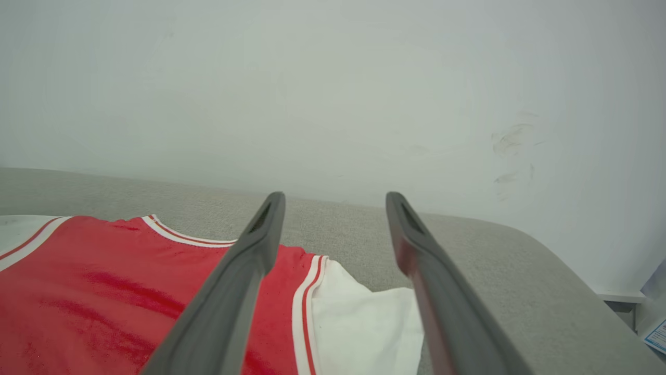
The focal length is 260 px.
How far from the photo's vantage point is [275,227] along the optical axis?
9.2cm

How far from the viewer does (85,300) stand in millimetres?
209

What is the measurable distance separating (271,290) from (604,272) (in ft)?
2.972

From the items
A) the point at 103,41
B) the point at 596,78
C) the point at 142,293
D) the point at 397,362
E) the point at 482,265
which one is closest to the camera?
the point at 397,362

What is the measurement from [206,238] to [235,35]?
1.364 ft

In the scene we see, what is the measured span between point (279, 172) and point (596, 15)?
0.698 m

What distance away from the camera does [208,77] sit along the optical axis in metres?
0.537

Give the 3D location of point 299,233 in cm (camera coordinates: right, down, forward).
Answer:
(-4.3, 6.4, 33.7)

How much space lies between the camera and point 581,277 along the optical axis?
653 mm

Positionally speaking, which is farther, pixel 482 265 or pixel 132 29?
pixel 132 29

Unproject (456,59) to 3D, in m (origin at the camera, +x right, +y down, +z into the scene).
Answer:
(0.241, -0.243, 0.484)

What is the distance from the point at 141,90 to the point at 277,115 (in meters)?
0.319

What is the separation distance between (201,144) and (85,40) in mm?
330

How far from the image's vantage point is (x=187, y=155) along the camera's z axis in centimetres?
61.5

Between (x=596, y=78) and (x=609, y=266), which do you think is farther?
(x=609, y=266)

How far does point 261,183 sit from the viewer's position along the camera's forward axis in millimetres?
624

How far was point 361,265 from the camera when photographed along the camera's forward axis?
0.954ft

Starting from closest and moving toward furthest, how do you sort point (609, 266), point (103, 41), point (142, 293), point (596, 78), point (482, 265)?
point (142, 293) → point (482, 265) → point (596, 78) → point (103, 41) → point (609, 266)

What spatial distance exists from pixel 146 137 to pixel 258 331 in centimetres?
60.7

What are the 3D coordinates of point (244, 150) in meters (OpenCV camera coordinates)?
(-0.205, -0.081, 0.594)

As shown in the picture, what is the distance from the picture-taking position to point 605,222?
58.6 centimetres

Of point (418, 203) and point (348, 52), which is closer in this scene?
point (348, 52)

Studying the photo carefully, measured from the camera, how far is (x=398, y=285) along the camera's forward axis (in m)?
0.270
